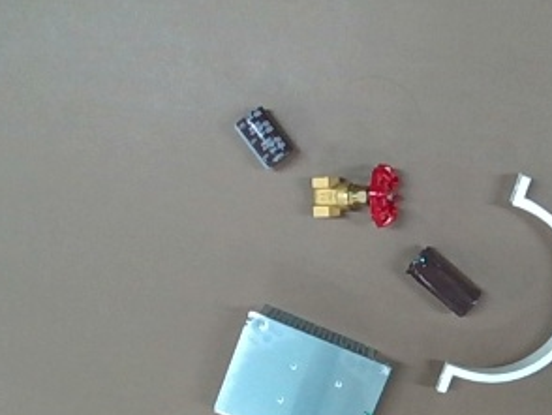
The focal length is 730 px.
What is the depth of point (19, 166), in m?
0.66
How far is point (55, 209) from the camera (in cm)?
66.0
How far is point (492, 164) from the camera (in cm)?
62.1
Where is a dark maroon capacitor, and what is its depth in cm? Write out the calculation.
Pixel: (444, 280)
Opposite edges: (417, 257), (472, 306)
Size in pixels = sqrt((472 - 417)^2 + (306 - 257)^2) = 74 px
Actual size ≈ 6.2 cm
Distance from the camera = focal length * actual size / size in pixels = 730 * 6.2 / 74 = 61.2 cm
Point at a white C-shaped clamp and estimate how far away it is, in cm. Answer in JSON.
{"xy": [511, 372], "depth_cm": 62.5}
